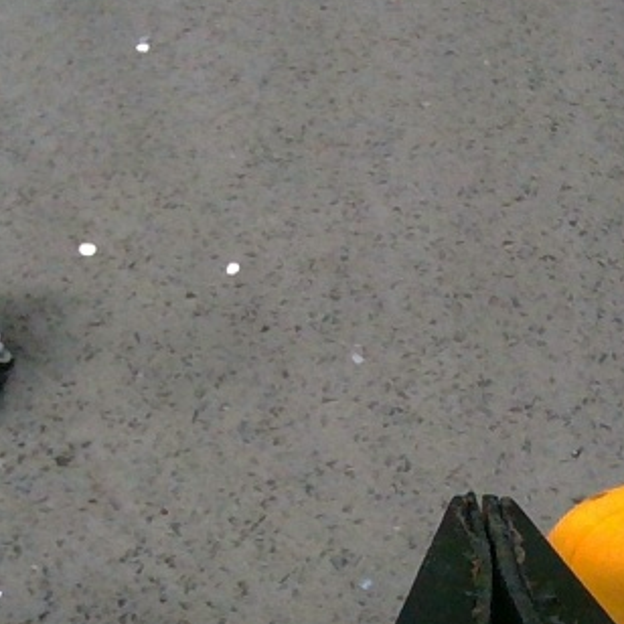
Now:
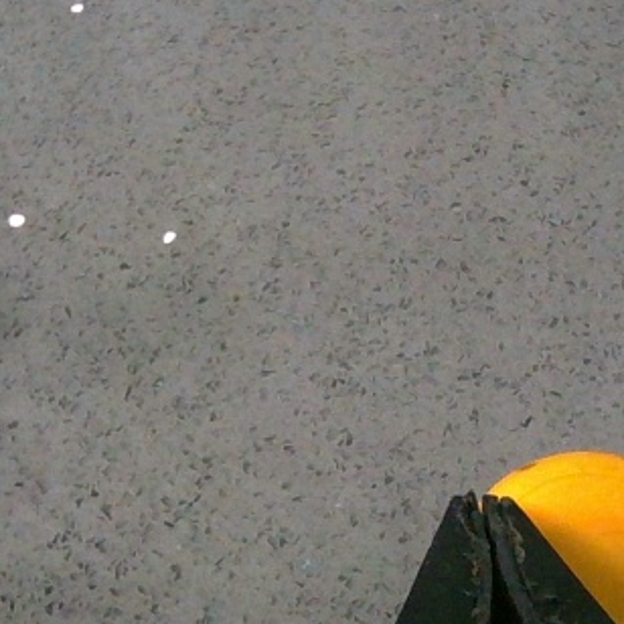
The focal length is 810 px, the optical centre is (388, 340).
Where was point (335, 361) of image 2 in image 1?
[392, 390]
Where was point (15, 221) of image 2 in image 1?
[86, 250]
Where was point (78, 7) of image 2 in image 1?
[143, 46]
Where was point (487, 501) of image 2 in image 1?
on the gripper
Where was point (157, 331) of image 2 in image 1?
[222, 358]
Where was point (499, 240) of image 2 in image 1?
[549, 277]
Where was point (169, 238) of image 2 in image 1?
[232, 269]
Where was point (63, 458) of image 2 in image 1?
[134, 477]
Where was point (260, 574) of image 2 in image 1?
[323, 592]
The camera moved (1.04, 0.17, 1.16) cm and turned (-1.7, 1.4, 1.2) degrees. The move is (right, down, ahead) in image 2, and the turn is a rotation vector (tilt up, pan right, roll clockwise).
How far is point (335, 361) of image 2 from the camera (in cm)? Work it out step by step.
In image 1: (392, 390)
Lens distortion: small
Corrected for the turn = (392, 390) rotated by (1.7, -1.4, -1.2) degrees = (373, 366)
Shift in x = 373 - 335 = 38 px
Pixels from centre = 373 - 388 = -15 px
Depth = (focal length * move right - pixels from centre * move ahead) / shift = (810 * 1.04 - (-15) * 1.16) / 38 = (842.4 - (-17.4)) / 38 = 859.8 / 38 = 22.6 cm
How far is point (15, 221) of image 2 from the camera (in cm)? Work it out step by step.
In image 1: (86, 250)
Lens distortion: small
Corrected for the turn = (86, 250) rotated by (1.7, -1.4, -1.2) degrees = (60, 231)
Shift in x = 60 - 15 = 45 px
Pixels from centre = 60 - 388 = -328 px
Depth = (focal length * move right - pixels from centre * move ahead) / shift = (810 * 1.04 - (-328) * 1.16) / 45 = (842.4 - (-380.48)) / 45 = 1222.88 / 45 = 27.2 cm
